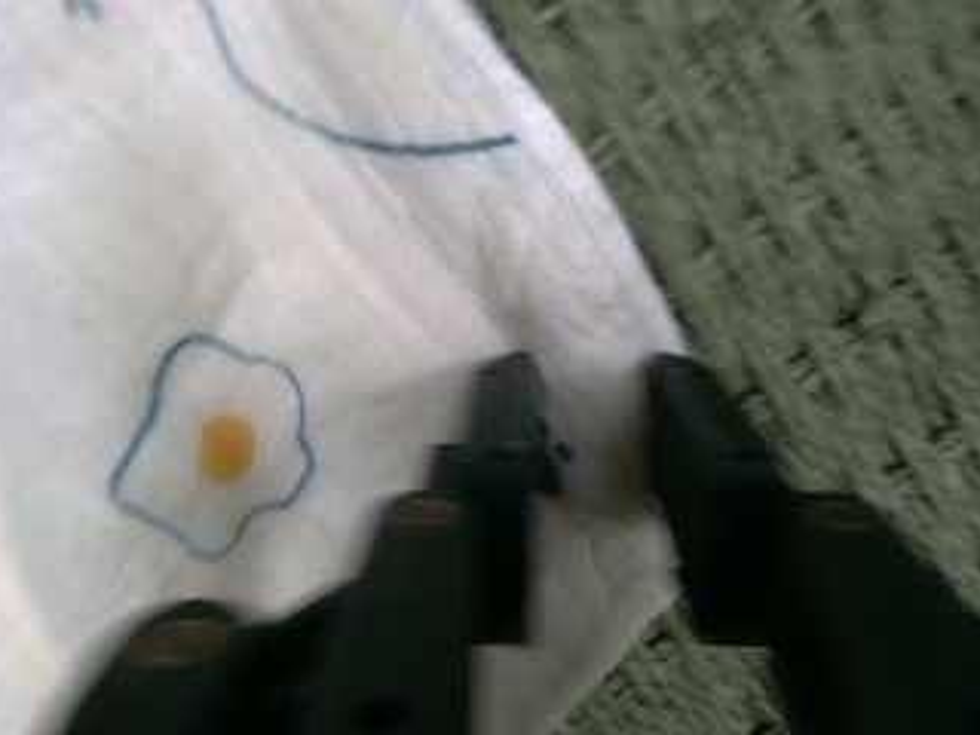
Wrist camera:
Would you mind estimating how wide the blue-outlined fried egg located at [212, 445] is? 1.0 in
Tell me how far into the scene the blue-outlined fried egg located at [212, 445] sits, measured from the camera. 3.8 in
